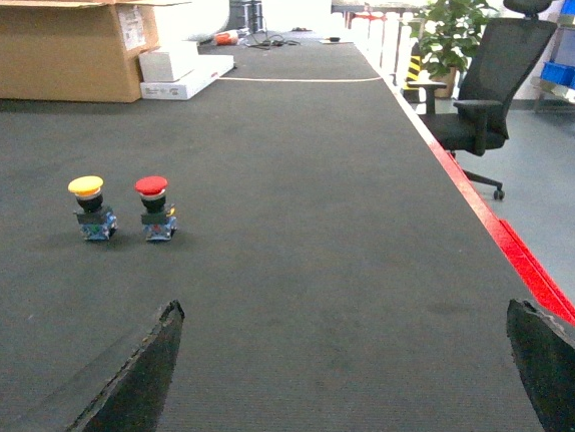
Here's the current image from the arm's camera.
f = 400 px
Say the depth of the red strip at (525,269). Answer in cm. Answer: 47 cm
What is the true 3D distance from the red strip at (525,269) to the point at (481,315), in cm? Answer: 12 cm
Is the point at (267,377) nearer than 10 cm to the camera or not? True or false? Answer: false
